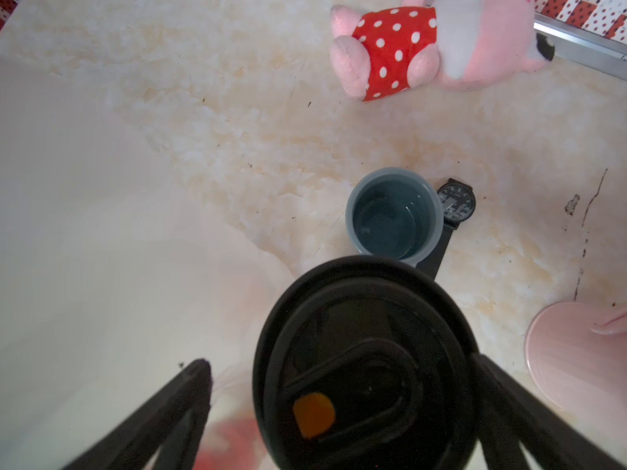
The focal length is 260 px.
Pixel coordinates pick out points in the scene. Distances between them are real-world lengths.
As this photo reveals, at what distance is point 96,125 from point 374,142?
33.9cm

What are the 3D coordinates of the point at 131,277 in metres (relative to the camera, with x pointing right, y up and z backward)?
(-0.201, -0.044, -0.312)

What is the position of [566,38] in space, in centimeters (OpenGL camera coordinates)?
(30.6, 22.3, -28.9)

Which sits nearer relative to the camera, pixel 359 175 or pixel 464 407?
pixel 464 407

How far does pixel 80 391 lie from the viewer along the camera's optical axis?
30.4 centimetres

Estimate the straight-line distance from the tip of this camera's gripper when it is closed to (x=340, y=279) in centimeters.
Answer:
3.4

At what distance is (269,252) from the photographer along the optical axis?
0.953ft

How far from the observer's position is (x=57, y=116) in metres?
0.35

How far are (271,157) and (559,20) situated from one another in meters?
0.39

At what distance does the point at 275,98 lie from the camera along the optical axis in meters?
0.31

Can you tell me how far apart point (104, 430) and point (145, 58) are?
0.40 m

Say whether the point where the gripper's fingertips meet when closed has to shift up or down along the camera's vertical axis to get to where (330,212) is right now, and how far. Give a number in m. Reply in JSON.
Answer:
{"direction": "up", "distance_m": 0.073}

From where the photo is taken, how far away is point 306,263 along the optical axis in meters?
0.28

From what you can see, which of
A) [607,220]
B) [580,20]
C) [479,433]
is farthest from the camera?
[580,20]

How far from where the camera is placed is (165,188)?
1.048 ft

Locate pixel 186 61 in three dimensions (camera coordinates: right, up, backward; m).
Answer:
(-0.156, 0.201, -0.338)

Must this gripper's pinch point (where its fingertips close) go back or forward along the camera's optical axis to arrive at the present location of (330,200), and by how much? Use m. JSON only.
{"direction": "forward", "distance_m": 0.192}

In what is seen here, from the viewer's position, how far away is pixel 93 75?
13.97 inches

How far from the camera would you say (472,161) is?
269 millimetres

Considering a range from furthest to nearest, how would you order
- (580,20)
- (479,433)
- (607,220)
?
(580,20), (607,220), (479,433)

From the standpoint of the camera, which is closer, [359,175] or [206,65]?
[359,175]

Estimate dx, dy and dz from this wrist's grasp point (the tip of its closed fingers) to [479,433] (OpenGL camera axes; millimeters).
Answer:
(46, -13, 11)

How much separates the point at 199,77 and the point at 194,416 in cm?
35.0

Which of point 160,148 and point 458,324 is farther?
point 160,148

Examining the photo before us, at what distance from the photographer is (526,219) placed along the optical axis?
0.25 meters

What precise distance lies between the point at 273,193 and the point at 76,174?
0.24 meters

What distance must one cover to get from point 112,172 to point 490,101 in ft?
1.45
